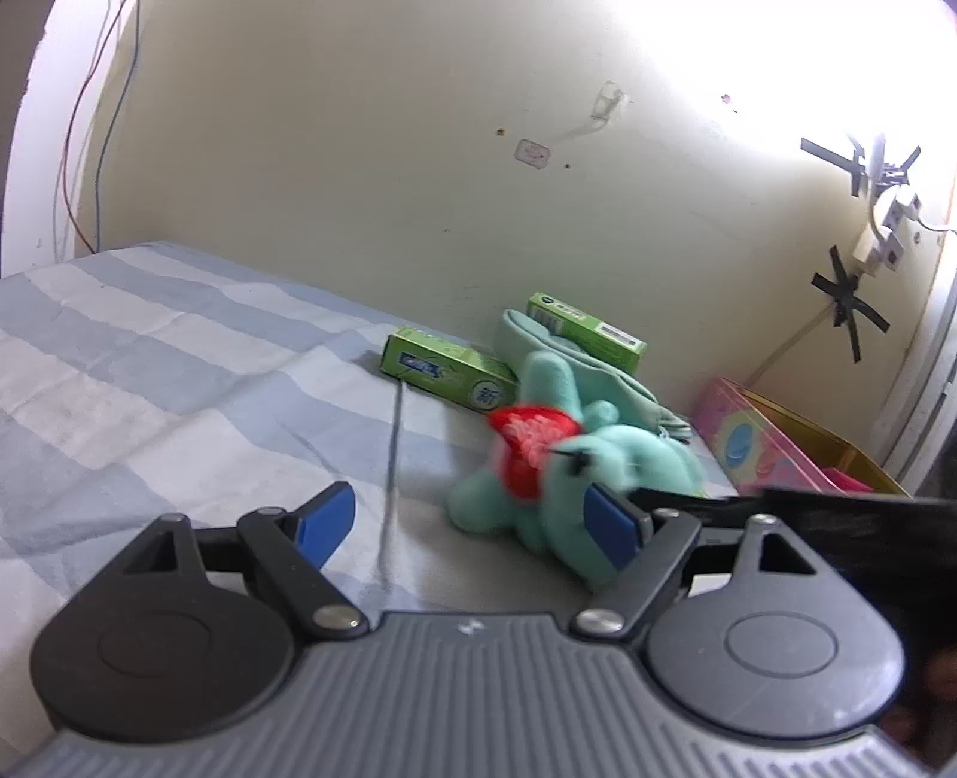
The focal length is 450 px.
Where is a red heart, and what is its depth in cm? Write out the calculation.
Location: (530, 443)
Edge pixels: (500, 478), (544, 406)
Apparent size = √((544 - 500)² + (478 - 406)²) = 84 px
Actual size ≈ 3.7 cm
Depth = focal length × actual size / apparent size = 450 × 3.7 / 84 = 19.8 cm
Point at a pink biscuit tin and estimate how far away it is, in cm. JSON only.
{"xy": [778, 443], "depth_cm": 30.8}
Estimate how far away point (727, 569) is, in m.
0.083
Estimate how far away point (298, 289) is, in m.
0.427
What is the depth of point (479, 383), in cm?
30.7
